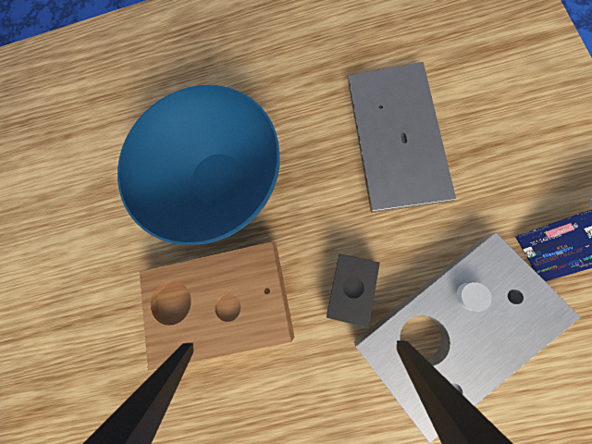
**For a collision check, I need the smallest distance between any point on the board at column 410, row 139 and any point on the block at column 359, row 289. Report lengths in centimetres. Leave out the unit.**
6

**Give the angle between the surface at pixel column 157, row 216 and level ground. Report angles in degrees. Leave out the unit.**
51

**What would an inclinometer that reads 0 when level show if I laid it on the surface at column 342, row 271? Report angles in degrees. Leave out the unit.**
0

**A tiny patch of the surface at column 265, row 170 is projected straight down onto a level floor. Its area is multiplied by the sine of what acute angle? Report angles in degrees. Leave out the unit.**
47

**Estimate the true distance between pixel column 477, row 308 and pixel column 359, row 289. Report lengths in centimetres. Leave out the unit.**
11

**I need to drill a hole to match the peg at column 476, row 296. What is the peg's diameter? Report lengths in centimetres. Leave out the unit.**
3

